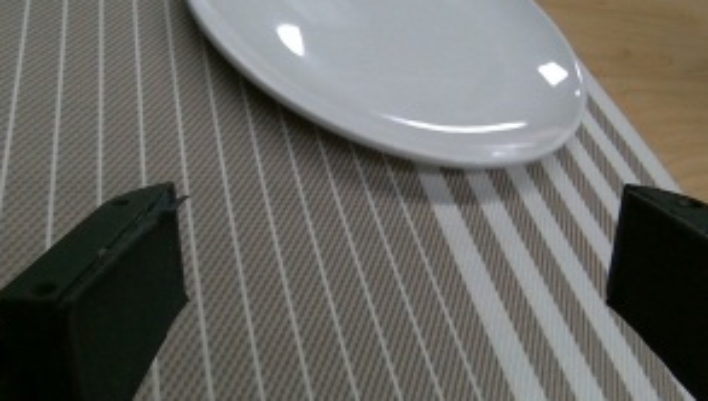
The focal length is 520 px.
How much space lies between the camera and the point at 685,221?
7.6cm

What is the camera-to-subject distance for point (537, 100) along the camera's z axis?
0.840ft

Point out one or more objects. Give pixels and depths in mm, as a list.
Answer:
- plate (382, 25): 262 mm
- mat (322, 303): 160 mm

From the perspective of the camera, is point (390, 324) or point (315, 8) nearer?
point (390, 324)

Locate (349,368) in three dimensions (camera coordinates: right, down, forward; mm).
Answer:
(-1, 48, 151)

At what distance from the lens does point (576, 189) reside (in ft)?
0.769

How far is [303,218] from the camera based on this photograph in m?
0.177

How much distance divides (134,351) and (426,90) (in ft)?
0.632

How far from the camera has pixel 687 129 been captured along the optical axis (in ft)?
1.012

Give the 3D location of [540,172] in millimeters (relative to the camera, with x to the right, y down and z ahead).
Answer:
(83, -13, 234)

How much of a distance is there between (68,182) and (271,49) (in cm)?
9.8

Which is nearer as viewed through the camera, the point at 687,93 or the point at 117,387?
the point at 117,387

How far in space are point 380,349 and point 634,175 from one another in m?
0.172

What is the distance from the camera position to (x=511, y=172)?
0.227 meters

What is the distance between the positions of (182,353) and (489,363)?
0.093m

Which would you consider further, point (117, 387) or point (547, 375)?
point (547, 375)

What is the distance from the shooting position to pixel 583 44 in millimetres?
332

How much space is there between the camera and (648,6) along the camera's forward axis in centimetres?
42.1
